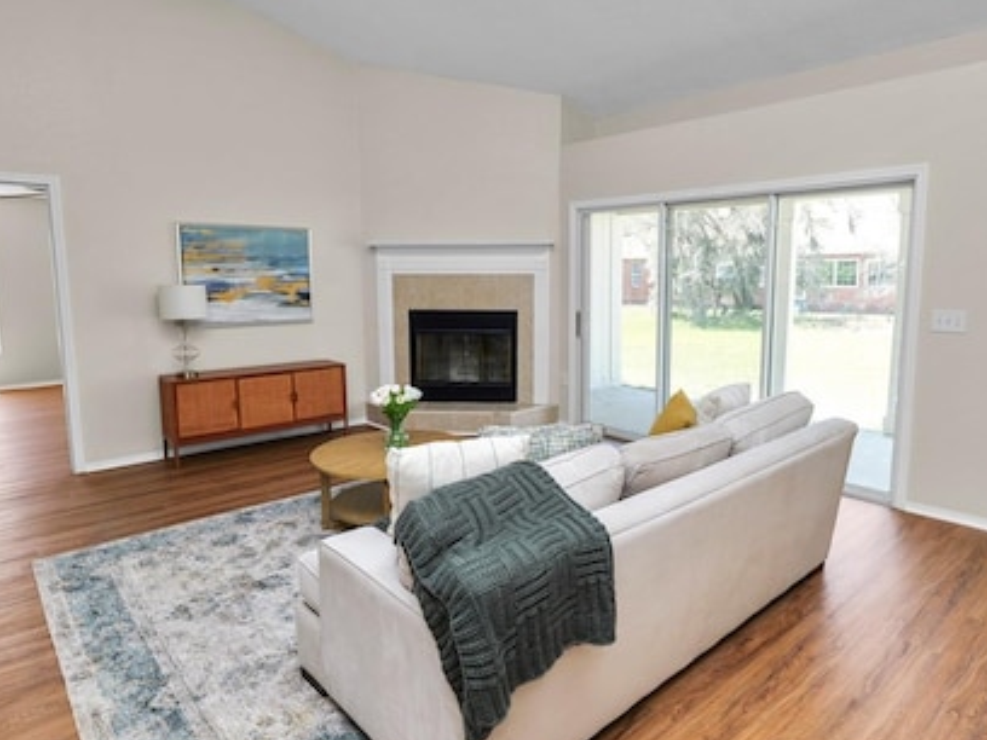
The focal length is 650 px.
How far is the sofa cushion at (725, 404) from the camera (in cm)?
304.5
